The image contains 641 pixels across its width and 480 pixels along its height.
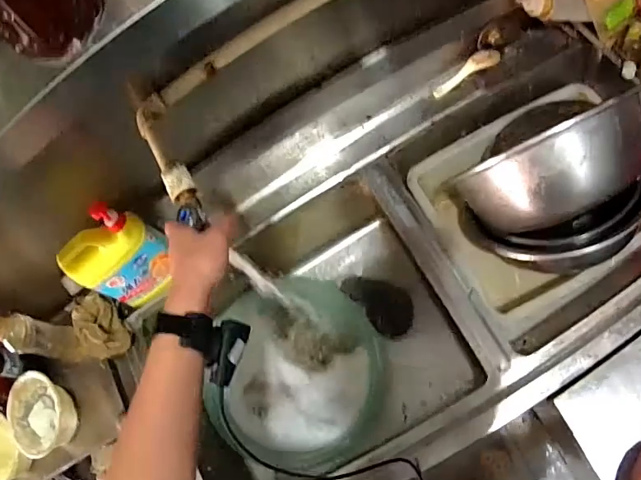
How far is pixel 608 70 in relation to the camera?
3.081ft

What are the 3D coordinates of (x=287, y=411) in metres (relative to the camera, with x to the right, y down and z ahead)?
(-0.062, 0.302, 0.857)

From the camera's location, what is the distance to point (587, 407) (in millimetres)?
610

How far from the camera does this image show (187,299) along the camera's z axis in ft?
1.562

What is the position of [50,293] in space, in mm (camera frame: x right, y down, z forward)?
(-547, 100, 911)

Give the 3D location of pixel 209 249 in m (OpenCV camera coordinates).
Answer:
(-0.113, 0.009, 0.510)

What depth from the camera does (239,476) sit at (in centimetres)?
88.5

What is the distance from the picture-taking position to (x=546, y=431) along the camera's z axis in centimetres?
118.4

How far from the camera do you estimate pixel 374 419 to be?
80.4cm

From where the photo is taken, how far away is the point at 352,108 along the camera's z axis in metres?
0.838

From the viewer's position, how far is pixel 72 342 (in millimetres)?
873

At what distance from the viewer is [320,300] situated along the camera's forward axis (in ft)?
3.034
